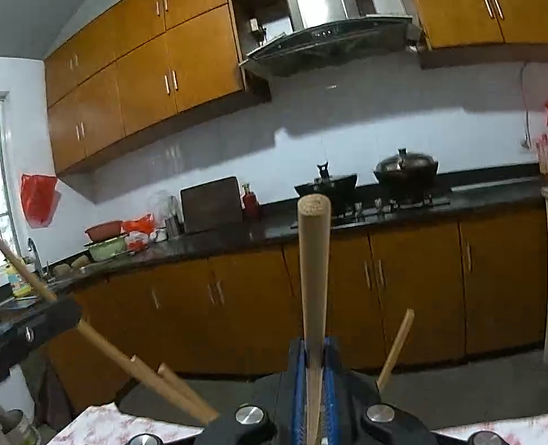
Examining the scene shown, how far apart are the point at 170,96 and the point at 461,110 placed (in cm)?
161.0

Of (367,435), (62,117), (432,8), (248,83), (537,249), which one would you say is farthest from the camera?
(62,117)

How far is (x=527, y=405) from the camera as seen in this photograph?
92.0 cm

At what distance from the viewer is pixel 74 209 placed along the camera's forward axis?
94.33 inches

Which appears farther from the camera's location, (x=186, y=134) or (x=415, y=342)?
(x=186, y=134)

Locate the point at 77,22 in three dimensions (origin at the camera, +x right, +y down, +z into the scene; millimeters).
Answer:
(-1518, -1538, 1966)

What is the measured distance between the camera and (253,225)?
1.913 m

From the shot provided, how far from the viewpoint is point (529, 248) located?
1.150m

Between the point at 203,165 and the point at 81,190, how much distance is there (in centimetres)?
113.4

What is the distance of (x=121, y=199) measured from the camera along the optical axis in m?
2.485

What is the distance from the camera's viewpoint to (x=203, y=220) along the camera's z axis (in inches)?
86.03

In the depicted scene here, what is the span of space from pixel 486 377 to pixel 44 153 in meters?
3.081

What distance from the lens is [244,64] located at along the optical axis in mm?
1600

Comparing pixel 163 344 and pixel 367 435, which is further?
pixel 163 344

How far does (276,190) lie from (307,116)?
0.475 meters

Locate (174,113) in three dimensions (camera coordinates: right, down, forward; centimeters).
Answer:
(-56.0, -60.9, 179.5)

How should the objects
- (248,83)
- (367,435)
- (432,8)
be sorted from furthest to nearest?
(248,83) → (432,8) → (367,435)

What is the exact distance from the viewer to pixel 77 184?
96.00 inches

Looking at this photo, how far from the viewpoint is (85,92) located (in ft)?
6.528

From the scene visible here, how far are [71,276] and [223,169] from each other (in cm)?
119.0

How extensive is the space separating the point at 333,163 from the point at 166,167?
114.1cm

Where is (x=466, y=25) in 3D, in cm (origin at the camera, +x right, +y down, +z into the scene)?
(85.0, -95.6, 123.2)

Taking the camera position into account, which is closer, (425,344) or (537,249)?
(537,249)
